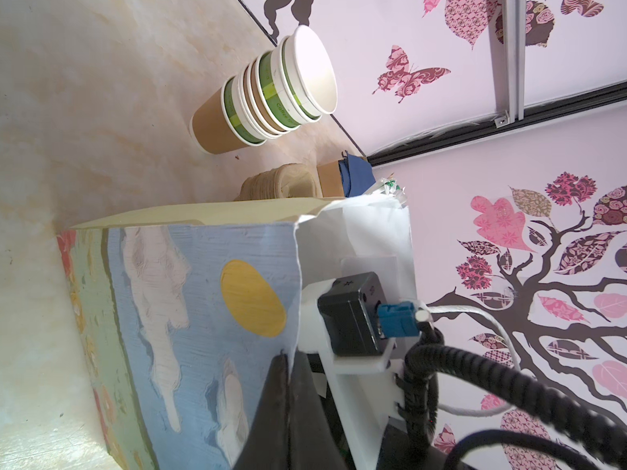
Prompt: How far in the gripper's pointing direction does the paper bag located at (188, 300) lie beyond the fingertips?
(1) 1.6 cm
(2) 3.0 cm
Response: (2)

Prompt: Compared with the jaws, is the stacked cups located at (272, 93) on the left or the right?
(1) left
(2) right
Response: (1)

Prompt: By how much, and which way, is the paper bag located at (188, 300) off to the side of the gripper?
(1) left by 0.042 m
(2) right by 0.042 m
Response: (1)

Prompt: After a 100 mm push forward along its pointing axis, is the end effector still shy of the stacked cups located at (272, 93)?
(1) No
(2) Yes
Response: (2)

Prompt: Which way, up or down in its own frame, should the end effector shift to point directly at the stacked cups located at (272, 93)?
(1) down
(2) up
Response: (2)

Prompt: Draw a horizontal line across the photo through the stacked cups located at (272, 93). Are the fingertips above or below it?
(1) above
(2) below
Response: (2)

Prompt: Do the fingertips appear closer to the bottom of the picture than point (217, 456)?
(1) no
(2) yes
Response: (1)

